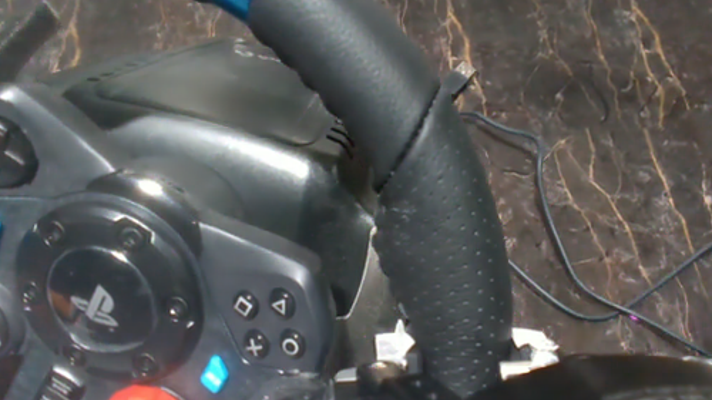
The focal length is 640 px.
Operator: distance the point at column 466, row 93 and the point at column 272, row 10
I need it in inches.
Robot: 13.2 in
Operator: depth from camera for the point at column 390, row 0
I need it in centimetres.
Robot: 52.6 cm
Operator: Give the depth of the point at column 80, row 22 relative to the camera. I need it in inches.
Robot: 20.0 in
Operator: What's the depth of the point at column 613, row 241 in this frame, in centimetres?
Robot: 42.4 cm
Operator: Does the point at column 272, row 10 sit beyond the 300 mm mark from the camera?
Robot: nope
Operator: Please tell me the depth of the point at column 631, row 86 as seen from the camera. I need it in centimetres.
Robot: 48.9 cm
